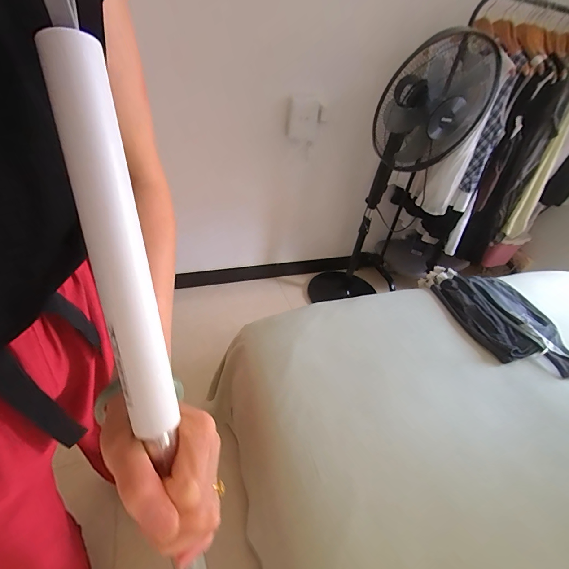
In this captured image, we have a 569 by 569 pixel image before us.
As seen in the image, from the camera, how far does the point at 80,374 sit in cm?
50.7

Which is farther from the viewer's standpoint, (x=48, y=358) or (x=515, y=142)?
(x=515, y=142)

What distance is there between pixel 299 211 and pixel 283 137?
1.106ft

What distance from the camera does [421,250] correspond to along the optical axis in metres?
1.754

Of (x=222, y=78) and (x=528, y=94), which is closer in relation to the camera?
(x=528, y=94)

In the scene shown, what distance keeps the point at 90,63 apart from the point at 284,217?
1.470 metres

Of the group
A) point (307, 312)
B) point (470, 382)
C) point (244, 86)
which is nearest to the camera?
point (470, 382)

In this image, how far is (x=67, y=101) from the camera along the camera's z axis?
0.160m

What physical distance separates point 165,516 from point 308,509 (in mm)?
546

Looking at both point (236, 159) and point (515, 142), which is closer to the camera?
point (515, 142)

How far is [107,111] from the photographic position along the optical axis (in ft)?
0.553

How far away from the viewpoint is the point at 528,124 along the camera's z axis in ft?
3.959

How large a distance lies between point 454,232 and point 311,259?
2.278ft

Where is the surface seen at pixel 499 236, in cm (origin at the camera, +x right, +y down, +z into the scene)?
(101.9, -22.6, 153.8)

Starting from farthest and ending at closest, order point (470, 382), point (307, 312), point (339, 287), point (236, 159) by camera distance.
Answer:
1. point (339, 287)
2. point (236, 159)
3. point (307, 312)
4. point (470, 382)

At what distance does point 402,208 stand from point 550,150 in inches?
23.16

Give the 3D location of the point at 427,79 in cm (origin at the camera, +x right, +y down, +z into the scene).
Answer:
(43.6, -62.7, 99.2)

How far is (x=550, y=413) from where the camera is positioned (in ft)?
2.616

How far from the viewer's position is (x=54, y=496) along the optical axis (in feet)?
1.733

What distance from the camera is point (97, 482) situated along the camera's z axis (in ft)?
3.124

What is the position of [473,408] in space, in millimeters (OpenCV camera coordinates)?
(454, 297, 780)

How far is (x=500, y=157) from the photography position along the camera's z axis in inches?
51.18

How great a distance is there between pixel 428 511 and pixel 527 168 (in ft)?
4.333
